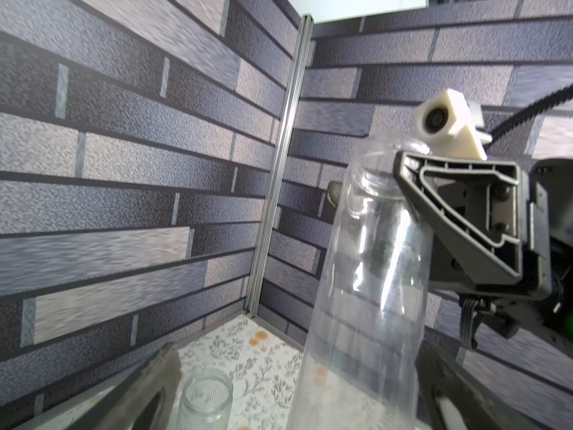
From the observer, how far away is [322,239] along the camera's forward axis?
0.77 meters

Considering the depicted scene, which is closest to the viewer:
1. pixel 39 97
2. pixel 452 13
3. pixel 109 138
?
pixel 39 97

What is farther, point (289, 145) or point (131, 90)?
point (289, 145)

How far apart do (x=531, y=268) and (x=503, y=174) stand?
4.9 cm

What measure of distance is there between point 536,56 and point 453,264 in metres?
0.63

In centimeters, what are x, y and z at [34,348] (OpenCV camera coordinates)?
(-42.5, 21.1, 42.4)

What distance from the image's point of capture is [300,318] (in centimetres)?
82.2

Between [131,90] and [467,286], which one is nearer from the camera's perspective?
[467,286]

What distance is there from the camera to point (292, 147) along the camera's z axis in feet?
2.69

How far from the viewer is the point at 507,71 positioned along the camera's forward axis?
0.51 m

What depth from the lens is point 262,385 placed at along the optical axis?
57.9 cm

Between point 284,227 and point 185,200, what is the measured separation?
352 millimetres

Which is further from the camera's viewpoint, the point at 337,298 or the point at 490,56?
the point at 490,56

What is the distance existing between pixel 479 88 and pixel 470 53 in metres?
0.08

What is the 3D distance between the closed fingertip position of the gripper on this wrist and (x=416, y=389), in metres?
0.06

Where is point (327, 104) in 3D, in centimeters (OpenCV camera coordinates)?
(13.0, -32.1, 74.6)

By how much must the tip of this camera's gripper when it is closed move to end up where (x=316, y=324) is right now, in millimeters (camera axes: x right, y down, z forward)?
(11, 2, 26)

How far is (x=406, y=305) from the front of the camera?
0.11 meters

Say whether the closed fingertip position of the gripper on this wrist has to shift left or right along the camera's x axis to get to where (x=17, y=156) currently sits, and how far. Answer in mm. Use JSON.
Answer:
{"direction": "left", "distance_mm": 383}

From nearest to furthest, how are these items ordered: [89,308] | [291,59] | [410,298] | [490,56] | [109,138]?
1. [410,298]
2. [109,138]
3. [89,308]
4. [490,56]
5. [291,59]

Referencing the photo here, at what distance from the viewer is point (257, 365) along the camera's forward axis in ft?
2.08

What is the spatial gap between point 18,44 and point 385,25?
75.2cm

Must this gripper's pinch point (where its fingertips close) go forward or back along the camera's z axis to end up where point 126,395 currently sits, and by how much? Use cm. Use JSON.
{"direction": "back", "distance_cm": 2.6}

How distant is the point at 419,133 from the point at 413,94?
517mm

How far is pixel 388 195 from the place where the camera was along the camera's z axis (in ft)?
0.40

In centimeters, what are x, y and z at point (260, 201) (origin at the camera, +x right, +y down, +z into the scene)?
(-8.8, -4.2, 84.1)

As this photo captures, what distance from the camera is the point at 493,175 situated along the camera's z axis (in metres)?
0.13
